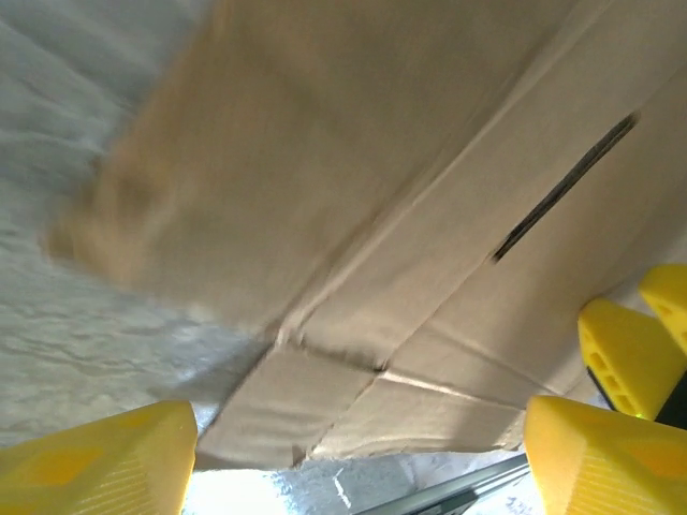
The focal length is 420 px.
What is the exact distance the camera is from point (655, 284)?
0.169 m

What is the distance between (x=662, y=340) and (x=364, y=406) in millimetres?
164

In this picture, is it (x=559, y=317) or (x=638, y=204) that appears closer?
(x=638, y=204)

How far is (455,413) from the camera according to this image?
233 mm

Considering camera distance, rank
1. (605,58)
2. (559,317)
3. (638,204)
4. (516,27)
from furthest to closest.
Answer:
1. (559,317)
2. (638,204)
3. (605,58)
4. (516,27)

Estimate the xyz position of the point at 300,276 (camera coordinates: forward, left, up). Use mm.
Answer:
(98, 11, -4)

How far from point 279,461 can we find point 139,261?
0.111 m

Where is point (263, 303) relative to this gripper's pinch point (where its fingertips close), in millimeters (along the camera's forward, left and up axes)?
(4, 21, 25)

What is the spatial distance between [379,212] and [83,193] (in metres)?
0.059

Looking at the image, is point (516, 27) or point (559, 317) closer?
point (516, 27)

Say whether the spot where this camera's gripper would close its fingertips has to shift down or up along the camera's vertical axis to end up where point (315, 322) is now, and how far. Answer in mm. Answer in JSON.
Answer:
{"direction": "up", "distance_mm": 18}

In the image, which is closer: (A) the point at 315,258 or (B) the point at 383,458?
(A) the point at 315,258

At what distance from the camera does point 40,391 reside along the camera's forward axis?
3.17 inches

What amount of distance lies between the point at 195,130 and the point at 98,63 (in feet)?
0.050

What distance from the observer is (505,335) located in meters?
0.193

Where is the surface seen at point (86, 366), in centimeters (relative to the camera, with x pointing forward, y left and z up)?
(8.2, 5.2, -2.1)

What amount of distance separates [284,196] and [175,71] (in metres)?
0.030

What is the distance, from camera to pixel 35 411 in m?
0.083

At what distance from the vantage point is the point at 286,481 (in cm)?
17.1

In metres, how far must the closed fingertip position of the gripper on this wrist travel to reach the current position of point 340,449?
0.097

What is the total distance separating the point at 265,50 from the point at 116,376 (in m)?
0.072

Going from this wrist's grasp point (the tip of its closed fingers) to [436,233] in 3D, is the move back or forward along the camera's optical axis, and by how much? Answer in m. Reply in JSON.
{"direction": "forward", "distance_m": 0.022}

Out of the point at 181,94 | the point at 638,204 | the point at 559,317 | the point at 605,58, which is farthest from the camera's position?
the point at 559,317

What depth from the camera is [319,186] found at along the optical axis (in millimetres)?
84

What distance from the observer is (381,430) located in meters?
0.190

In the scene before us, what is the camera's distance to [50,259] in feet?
0.215

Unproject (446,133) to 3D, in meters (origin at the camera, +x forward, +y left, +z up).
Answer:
(0.093, -0.021, 0.027)
